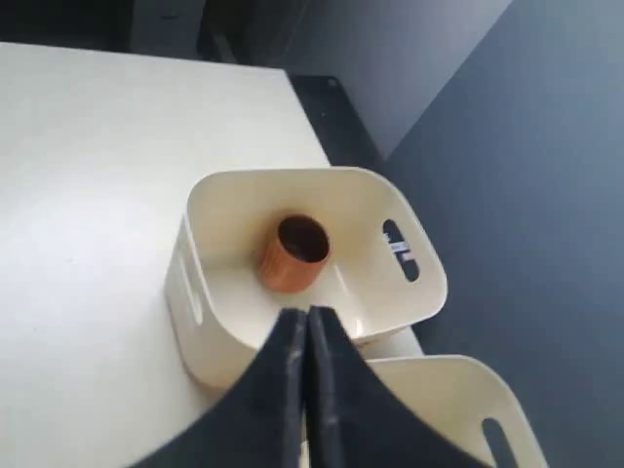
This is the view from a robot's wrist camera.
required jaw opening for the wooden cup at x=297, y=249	2.7 inches
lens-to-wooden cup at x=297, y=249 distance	21.7 inches
